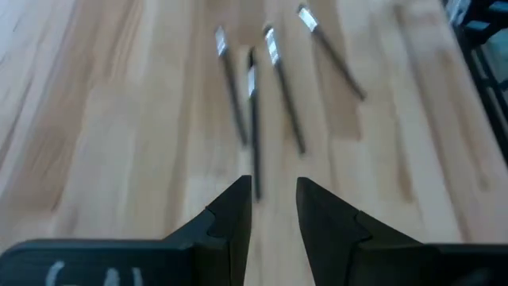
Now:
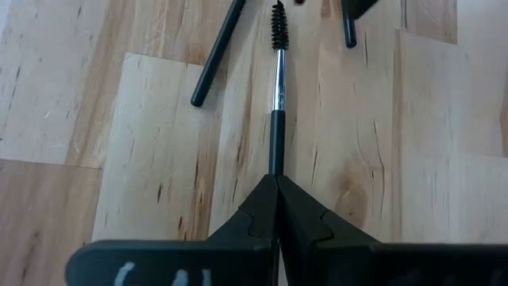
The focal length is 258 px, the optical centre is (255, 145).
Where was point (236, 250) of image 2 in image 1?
on the gripper
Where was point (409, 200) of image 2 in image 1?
hidden
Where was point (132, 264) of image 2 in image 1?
on the gripper
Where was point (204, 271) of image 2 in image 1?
on the gripper
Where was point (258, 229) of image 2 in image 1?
on the gripper
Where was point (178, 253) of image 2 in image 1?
on the gripper
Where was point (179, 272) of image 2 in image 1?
on the gripper
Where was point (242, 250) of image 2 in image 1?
on the gripper
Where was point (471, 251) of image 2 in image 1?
on the gripper
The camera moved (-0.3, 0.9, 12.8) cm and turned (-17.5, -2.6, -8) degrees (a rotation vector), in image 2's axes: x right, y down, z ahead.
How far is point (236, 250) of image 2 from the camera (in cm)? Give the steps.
In image 1: it moves with the camera, so can't triangulate
Estimated depth ~ 3.5 cm
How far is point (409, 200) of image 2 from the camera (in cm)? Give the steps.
In image 1: hidden, so can't triangulate
Estimated depth ~ 10.7 cm
